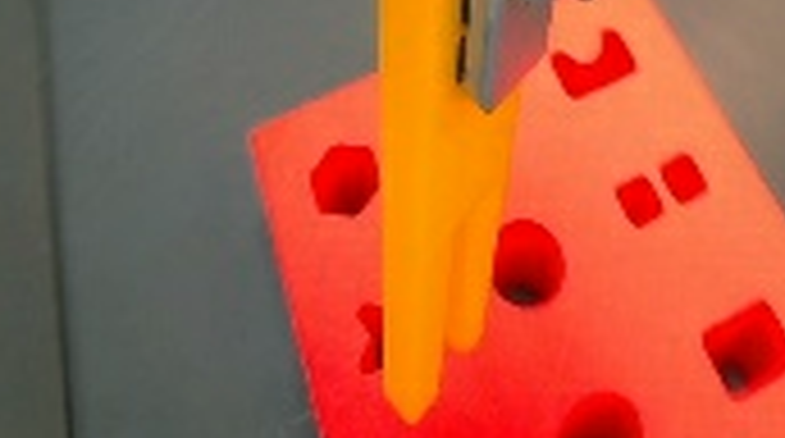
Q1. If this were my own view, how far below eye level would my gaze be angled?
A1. 59 degrees.

